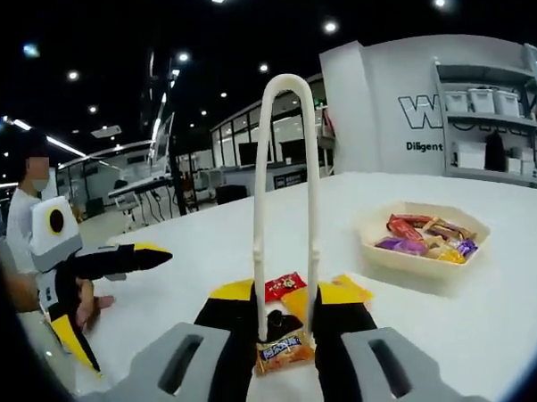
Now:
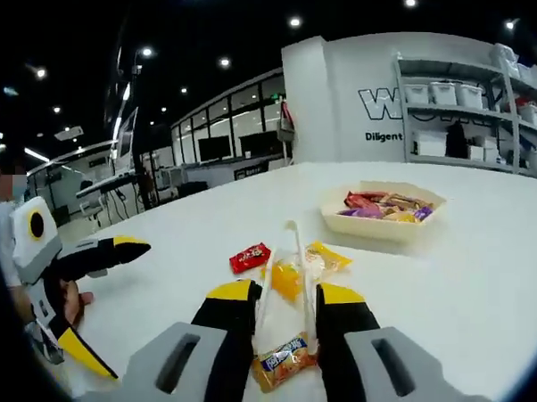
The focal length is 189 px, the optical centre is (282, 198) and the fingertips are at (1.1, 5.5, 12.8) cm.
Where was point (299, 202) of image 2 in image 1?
[336, 219]
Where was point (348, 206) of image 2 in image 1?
[390, 231]
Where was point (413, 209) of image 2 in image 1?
[456, 239]
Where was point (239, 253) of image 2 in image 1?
[269, 281]
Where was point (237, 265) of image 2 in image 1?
[267, 294]
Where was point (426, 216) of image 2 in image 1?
[470, 251]
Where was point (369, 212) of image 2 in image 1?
[413, 246]
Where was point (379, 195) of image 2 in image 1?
[422, 221]
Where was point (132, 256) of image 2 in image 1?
[152, 263]
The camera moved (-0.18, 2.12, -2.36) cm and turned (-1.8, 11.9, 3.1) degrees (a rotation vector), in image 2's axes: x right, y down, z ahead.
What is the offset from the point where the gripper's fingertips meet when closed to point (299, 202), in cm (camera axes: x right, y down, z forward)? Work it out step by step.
Same point in image 1: (336, 219)
Lens distortion: small
Without the rotation = (336, 219) rotated by (1.8, -11.9, -3.1) degrees = (296, 211)
Parallax in y = 211 − 202 = 9 px, too small to triangulate
Estimated depth ≈ 38.1 cm
Right of the camera = (x − centre x) × depth ÷ focal length = (299 − 282) × 38.1 ÷ 189 = 3.4 cm
Down from the camera = (y − centre y) × depth ÷ focal length = (202 − 198) × 38.1 ÷ 189 = 0.8 cm
Offset = (right, down, depth) − fingertips = (3.4, 0.8, 38.1) − (1.1, 5.5, 12.8) = (2.3, -4.7, 25.3) cm
Between the fingers? no
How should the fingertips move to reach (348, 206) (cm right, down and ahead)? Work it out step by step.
Same point in image 1: (390, 231)
Lens distortion: too large to triangulate
Estimated depth ≈ 30.7 cm
Right of the camera ≈ 11.2 cm
Down from the camera ≈ 1.3 cm
Offset = (right, down, depth) − fingertips = (11.2, 1.3, 30.7) − (1.1, 5.5, 12.8) = (10.1, -4.2, 17.9) cm
Between the fingers? no
